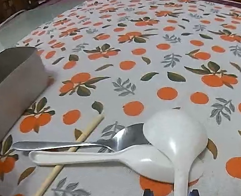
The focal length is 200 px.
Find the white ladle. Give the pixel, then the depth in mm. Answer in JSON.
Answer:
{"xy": [176, 135], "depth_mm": 142}

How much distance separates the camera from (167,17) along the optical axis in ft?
1.32

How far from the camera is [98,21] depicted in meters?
0.45

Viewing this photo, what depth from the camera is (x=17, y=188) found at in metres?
0.16

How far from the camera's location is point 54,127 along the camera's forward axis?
0.688 ft

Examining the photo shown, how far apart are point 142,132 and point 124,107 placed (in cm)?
5.1

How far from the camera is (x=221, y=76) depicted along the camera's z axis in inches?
8.82

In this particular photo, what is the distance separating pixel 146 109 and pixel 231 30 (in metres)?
0.26

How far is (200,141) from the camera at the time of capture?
0.14 meters

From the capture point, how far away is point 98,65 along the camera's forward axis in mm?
284

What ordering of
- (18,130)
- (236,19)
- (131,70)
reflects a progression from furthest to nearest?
1. (236,19)
2. (131,70)
3. (18,130)

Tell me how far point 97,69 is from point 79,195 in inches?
6.92

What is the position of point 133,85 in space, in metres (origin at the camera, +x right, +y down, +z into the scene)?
(0.014, -0.015, 0.236)

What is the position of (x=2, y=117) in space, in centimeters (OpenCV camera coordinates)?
(-14.4, 1.3, 21.5)

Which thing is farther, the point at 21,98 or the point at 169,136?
the point at 21,98

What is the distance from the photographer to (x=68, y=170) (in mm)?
166

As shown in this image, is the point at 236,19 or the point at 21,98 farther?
the point at 236,19

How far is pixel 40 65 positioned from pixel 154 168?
0.20 m
